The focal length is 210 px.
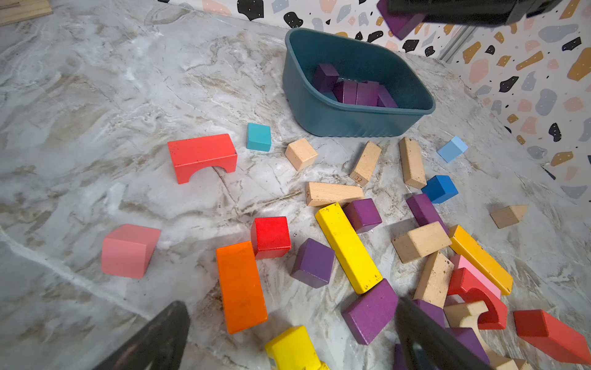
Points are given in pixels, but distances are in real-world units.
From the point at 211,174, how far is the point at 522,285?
0.437 m

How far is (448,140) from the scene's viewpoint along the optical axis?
423mm

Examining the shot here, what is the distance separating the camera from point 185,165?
0.615 feet

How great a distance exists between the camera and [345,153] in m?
0.301

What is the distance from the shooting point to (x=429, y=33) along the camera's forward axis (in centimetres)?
59.1

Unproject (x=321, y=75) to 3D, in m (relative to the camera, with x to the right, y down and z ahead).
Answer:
(0.047, -0.173, 0.336)

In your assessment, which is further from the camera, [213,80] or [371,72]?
[371,72]

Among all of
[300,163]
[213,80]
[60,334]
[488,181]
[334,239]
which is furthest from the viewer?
[488,181]

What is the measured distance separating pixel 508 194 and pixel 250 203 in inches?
19.28

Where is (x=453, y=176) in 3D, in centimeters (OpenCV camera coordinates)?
(28.2, -2.1, 36.5)

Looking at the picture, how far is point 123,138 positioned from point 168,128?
0.042m

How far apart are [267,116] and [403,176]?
0.222 metres

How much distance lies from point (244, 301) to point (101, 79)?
278mm

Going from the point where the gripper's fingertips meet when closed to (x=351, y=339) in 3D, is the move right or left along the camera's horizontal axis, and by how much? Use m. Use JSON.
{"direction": "right", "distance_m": 0.054}

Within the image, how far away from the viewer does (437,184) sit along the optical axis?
0.297 metres

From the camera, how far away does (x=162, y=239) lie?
0.177m

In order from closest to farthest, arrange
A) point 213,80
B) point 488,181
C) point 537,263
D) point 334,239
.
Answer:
point 334,239
point 213,80
point 537,263
point 488,181

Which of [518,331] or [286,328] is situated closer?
[286,328]

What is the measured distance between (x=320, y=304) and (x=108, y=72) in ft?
1.098

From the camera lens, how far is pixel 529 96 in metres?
0.529

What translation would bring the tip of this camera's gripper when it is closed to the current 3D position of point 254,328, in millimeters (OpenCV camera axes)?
(-32, 56, 75)

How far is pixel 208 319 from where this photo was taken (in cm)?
16.3

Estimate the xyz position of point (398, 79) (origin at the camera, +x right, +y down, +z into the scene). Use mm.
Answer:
(192, -186, 375)

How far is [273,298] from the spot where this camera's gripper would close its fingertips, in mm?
99

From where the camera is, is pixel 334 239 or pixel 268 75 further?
pixel 268 75

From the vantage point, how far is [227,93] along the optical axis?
28.6cm

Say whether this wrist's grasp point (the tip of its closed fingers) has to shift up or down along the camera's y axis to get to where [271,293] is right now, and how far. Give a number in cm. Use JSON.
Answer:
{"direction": "down", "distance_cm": 3.7}
